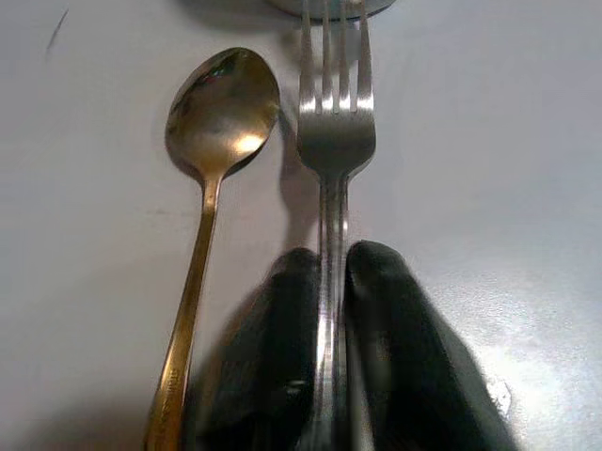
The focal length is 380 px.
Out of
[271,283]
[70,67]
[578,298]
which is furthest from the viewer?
[70,67]

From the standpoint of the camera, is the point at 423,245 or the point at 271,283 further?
the point at 423,245

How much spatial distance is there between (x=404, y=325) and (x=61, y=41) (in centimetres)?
20.8

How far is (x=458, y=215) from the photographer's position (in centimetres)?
12.4

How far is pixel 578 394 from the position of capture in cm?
9.8

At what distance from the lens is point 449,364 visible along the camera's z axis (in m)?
0.061

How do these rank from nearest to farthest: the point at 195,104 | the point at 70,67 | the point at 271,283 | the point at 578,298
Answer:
the point at 271,283 → the point at 578,298 → the point at 195,104 → the point at 70,67

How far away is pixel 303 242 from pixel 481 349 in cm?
5.9

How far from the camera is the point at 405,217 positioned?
0.411ft

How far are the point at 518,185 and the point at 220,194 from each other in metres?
0.101

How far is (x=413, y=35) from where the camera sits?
167mm

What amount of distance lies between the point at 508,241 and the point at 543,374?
3.9 cm

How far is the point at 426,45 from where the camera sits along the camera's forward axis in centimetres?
16.3

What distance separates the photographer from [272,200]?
129mm

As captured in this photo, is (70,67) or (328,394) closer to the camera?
(328,394)

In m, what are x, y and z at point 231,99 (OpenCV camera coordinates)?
(-0.026, -0.046, 0.138)

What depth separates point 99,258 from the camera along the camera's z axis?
0.124 m

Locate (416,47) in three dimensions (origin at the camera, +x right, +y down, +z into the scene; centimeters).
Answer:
(4.8, -7.7, 16.3)

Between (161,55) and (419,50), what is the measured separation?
0.370ft

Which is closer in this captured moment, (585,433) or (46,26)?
(585,433)

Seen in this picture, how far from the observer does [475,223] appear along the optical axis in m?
0.123

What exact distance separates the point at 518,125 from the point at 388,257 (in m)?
0.092

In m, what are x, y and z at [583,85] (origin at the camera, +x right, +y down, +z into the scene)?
(0.108, -0.055, 0.146)
